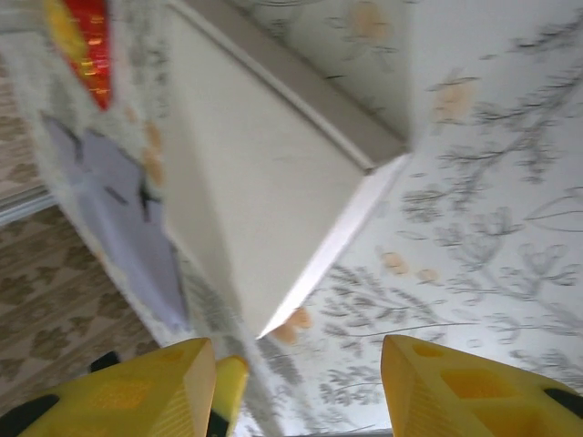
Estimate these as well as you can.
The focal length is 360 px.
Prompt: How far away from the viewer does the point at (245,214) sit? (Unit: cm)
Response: 20.8 cm

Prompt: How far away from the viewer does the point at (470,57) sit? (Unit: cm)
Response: 12.3 cm

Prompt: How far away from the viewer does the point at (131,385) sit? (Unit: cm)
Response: 7.1 cm

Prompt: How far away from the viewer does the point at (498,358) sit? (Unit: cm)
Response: 17.2 cm

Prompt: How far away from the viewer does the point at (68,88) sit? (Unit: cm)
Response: 40.9 cm

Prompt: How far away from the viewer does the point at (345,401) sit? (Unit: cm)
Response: 29.8 cm

